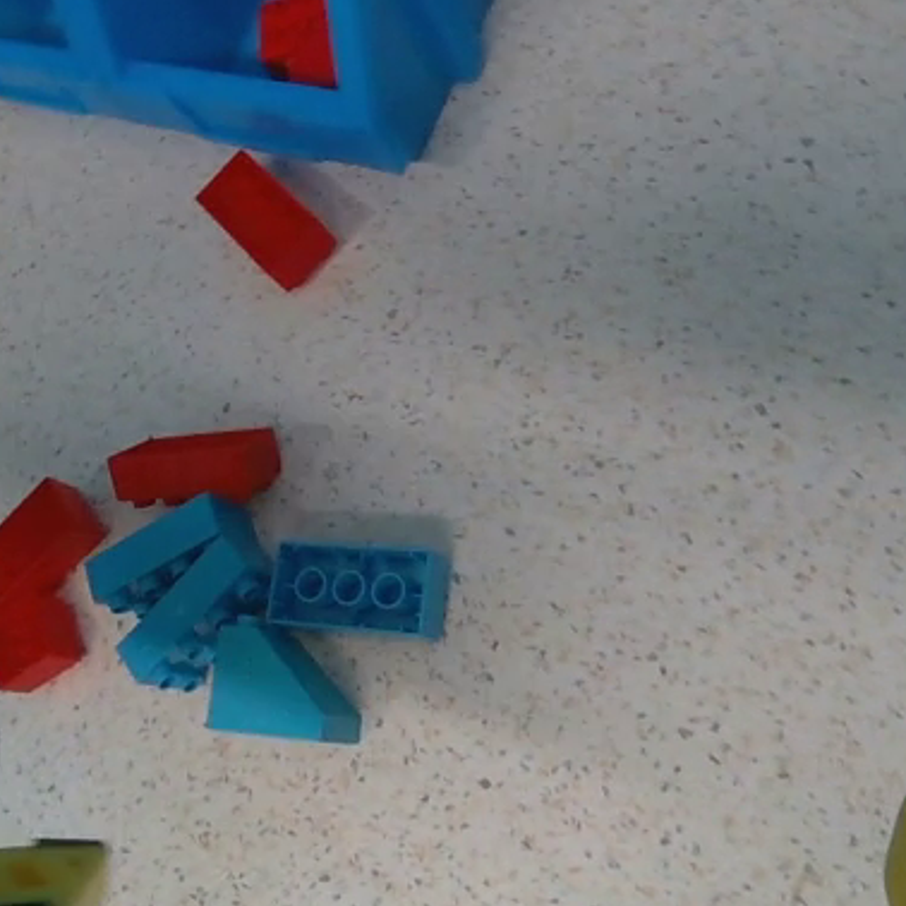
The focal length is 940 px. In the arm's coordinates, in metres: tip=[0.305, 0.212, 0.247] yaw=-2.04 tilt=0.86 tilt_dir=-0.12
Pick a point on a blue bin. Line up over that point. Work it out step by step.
Blue bin: pixel (113, 10)
Spot straight below the gripper: (700, 819)
Gap right in the image ~ -0.201 m
Gap up in the image ~ 0.334 m
Image right, in the arm's axes = (cos(yaw), sin(yaw)) = (cos(-2.04), sin(-2.04)) = (-0.452, -0.892)
Image up, in the arm's axes = (-sin(yaw), cos(yaw)) = (0.892, -0.452)
Move = gap right * image right + gap up * image up = -0.201 * (-0.452, -0.892) + 0.334 * (0.892, -0.452) = (0.389, 0.028) m
New position = tip + move = (0.305, 0.212) + (0.389, 0.028) = (0.694, 0.240) m
Distance to move = sqrt(0.389**2 + 0.028**2) = 0.390 m
Lined up to begin with (within 0.02 m)? 0.390 >= 0.02, so no
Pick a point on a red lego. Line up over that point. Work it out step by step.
Red lego: pixel (231, 466)
Spot straight below the gripper: (700, 819)
Gap right in the image ~ -0.162 m
Gap up in the image ~ 0.133 m
Image right, in the arm's axes = (cos(yaw), sin(yaw)) = (cos(-2.04), sin(-2.04)) = (-0.452, -0.892)
Image up, in the arm's axes = (-sin(yaw), cos(yaw)) = (0.892, -0.452)
Move = gap right * image right + gap up * image up = -0.162 * (-0.452, -0.892) + 0.133 * (0.892, -0.452) = (0.192, 0.084) m
New position = tip + move = (0.305, 0.212) + (0.192, 0.084) = (0.497, 0.296) m
Distance to move = sqrt(0.192**2 + 0.084**2) = 0.210 m
Lined up to begin with (within 0.02 m)? 0.210 >= 0.02, so no
